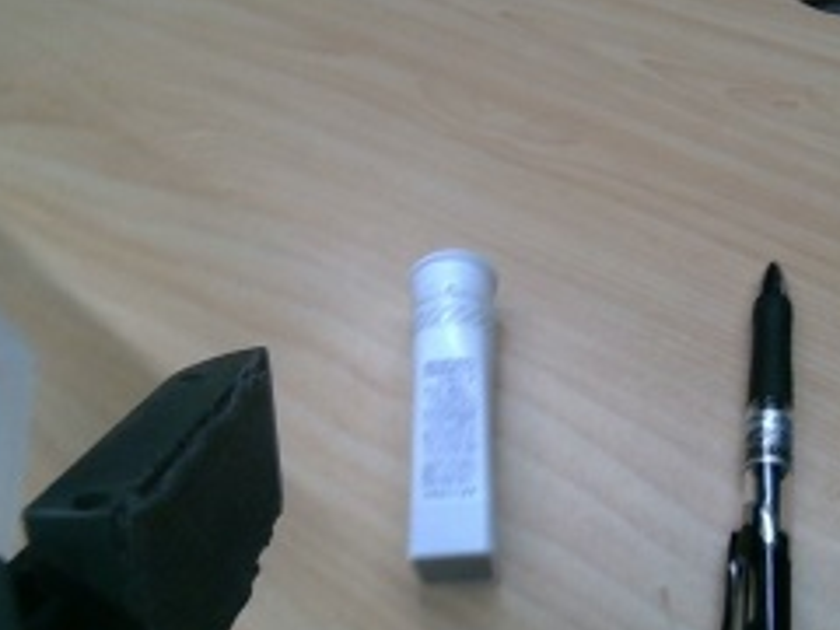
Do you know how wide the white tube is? 1.9 cm
